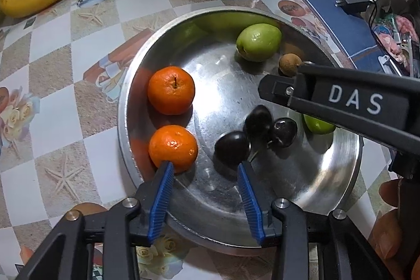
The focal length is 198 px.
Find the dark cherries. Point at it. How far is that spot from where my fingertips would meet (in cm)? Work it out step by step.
Where the fingertips would meet: pixel (203, 164), depth: about 13.1 cm
Dark cherries: pixel (232, 148), depth: about 15.1 cm
Forward = object depth - fingertip depth = 15.1 - 13.1 = 2.0 cm
Right of the fingertips: about 2.3 cm
Down from the fingertips: about -0.8 cm
Distance = sqrt(forward^2 + right^2 + down^2) = sqrt(2.0^2 + 2.3^2 + (-0.8)^2) = 3.2 cm
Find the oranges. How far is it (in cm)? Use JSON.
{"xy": [171, 89], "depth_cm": 14.9}
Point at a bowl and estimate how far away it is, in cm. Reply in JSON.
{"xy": [342, 195], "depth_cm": 13.7}
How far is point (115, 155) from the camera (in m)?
0.158
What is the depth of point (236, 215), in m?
0.151
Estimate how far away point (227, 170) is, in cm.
16.6
